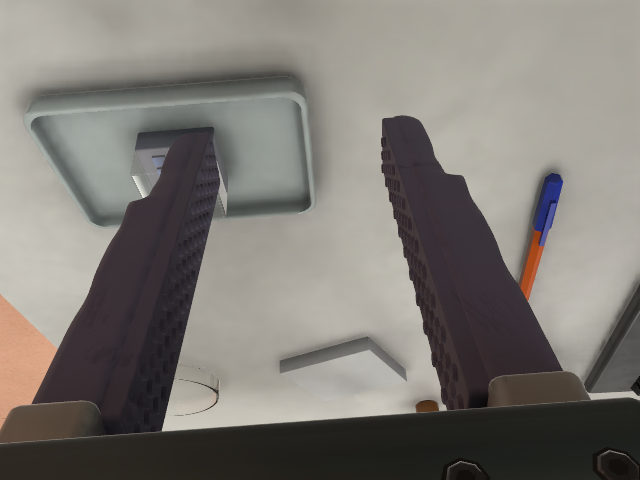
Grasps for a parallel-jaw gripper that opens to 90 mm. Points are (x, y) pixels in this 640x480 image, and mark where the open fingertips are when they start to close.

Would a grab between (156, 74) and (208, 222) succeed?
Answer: Yes

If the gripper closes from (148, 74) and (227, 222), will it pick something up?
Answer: Yes

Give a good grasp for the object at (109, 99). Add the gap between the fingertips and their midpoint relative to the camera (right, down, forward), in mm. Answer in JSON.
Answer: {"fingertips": [[155, 72], [207, 223]], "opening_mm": 90, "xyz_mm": [-58, -35, 244]}

